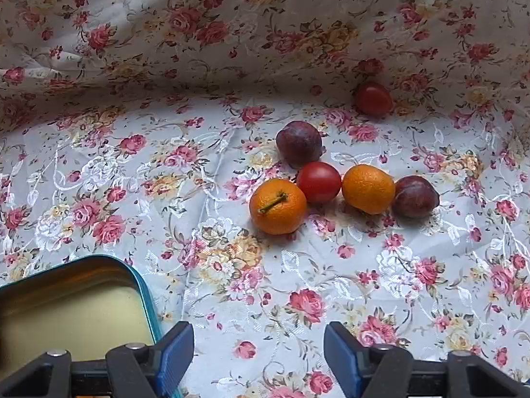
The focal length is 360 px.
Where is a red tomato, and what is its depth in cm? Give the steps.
Pixel: (318, 177)
Endpoints: (308, 163), (331, 200)
Span in the image = sqrt((331 - 308)^2 + (200 - 163)^2) = 44 px
Physical span: about 3.4 cm
Distance = focal length * physical span / span in the image = 360 * 3.4 / 44 = 27.8 cm
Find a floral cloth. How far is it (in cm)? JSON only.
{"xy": [74, 92], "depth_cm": 34.3}
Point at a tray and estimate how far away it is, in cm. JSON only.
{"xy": [87, 306], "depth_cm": 25.9}
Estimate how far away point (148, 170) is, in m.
0.31
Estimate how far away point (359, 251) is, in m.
0.28
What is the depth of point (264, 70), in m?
0.33
